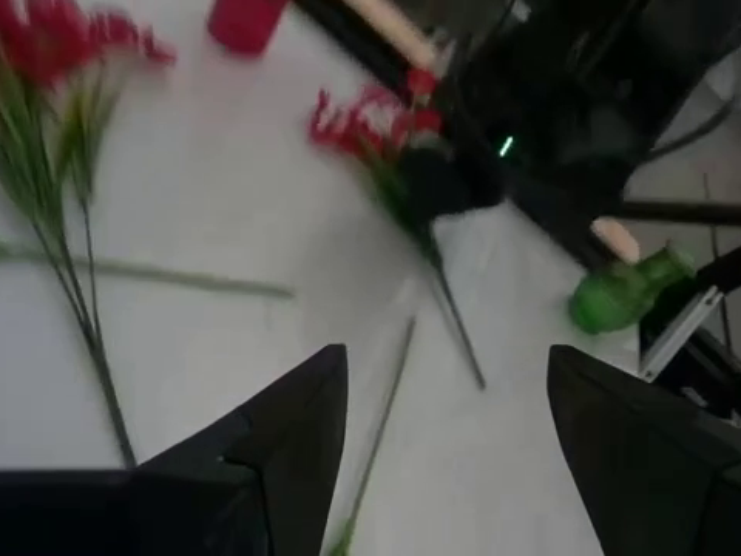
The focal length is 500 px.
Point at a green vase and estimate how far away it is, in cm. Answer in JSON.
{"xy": [615, 294], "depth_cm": 56.0}
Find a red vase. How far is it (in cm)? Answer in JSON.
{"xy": [244, 33], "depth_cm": 47.6}
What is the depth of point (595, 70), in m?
0.333
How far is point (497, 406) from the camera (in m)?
0.460
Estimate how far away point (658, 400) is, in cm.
7.6
